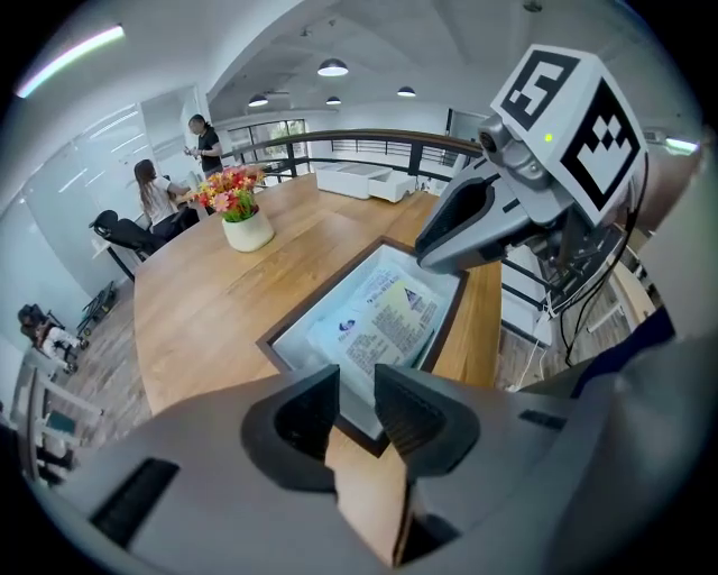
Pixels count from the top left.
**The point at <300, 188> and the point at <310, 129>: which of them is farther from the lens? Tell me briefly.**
The point at <310, 129> sits farther back.

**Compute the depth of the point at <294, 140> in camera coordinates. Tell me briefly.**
About 47.2 inches from the camera.

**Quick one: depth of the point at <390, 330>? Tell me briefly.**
The depth is 5.4 inches.

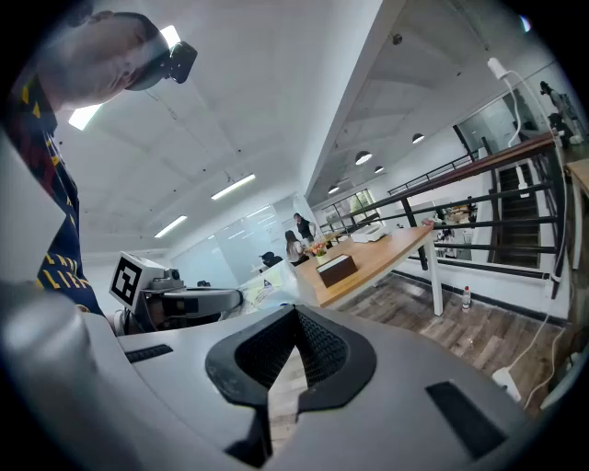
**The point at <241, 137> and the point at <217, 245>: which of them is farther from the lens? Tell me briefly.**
The point at <217, 245> sits farther back.

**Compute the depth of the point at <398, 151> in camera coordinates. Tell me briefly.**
About 176.8 inches from the camera.

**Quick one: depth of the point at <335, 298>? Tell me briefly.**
The depth is 23.6 inches.

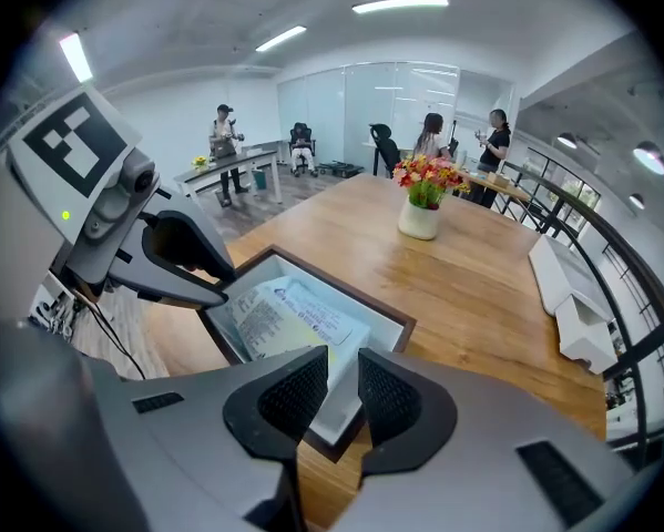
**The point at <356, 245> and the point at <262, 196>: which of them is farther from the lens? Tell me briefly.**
The point at <262, 196> sits farther back.

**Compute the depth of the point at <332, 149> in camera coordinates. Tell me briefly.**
About 133.3 inches from the camera.

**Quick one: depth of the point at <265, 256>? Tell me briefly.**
The depth is 8.2 inches.

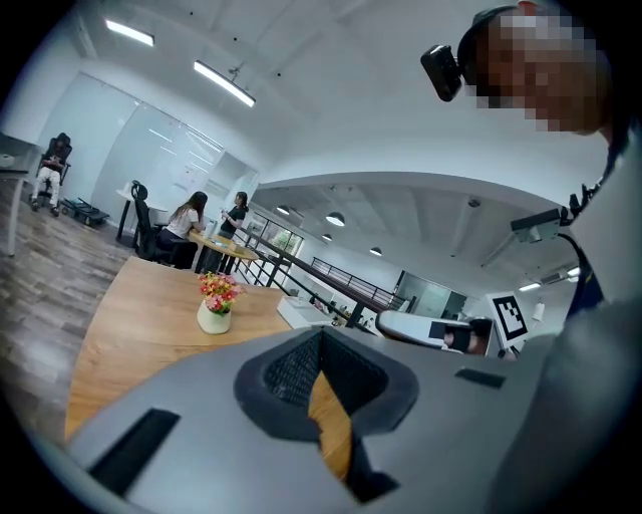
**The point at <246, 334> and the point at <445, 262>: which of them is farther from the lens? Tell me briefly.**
The point at <445, 262> sits farther back.

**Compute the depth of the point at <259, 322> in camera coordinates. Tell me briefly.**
About 24.0 inches from the camera.

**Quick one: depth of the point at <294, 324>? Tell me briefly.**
The depth is 27.2 inches.

